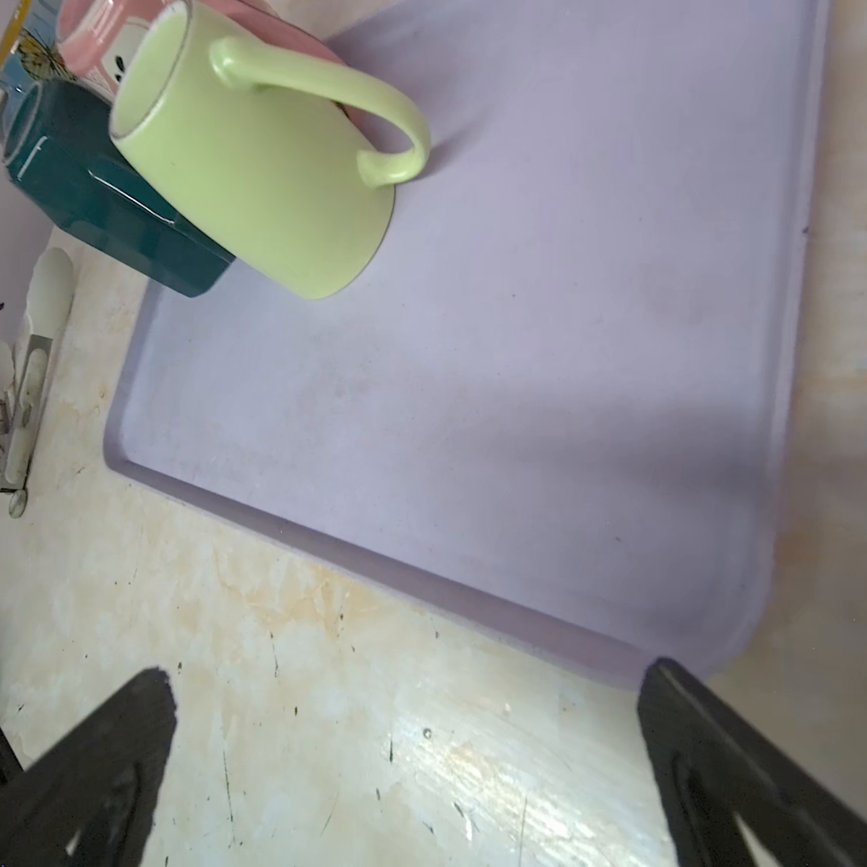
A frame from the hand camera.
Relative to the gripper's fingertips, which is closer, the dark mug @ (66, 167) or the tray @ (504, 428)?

The tray.

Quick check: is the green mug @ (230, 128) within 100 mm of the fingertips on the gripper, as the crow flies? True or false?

False.

